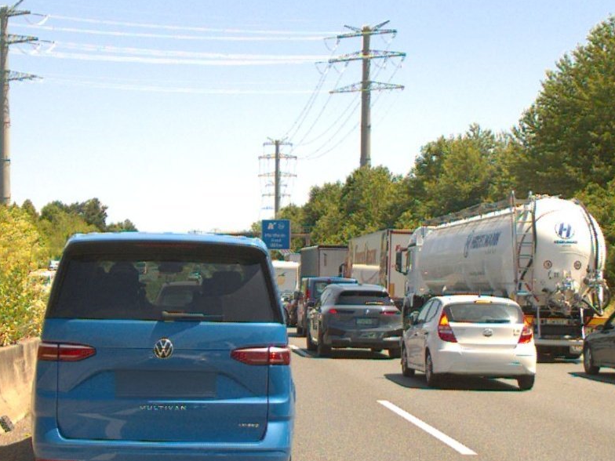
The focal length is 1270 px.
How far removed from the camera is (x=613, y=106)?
6982cm

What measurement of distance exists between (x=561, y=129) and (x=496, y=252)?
43805 mm

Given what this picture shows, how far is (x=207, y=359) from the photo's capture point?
848 centimetres

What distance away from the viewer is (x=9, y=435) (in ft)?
41.0

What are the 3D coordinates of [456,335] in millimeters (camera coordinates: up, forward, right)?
(-1631, 20599, 2394)

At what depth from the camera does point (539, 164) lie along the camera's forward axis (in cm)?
7308

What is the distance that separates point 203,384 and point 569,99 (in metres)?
67.1

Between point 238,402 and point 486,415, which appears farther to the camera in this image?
point 486,415

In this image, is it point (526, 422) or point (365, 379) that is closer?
point (526, 422)

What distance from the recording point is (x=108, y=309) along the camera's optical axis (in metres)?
8.55

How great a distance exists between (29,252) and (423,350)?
23.7ft

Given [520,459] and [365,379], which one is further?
[365,379]

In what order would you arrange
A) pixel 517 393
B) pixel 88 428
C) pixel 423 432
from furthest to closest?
pixel 517 393, pixel 423 432, pixel 88 428

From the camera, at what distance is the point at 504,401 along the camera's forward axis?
723 inches

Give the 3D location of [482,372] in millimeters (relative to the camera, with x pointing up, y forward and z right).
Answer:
(-2167, 20527, 2799)

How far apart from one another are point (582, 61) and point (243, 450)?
2607 inches

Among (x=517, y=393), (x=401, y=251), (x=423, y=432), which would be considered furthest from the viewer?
(x=401, y=251)

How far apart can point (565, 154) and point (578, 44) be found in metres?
11.9

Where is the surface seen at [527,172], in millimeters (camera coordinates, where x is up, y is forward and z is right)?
(3152, 74222, 12601)

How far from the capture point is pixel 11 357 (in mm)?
14417

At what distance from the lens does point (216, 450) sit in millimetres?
8409

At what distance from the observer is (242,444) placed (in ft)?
27.6

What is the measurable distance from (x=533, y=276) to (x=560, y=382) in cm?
828
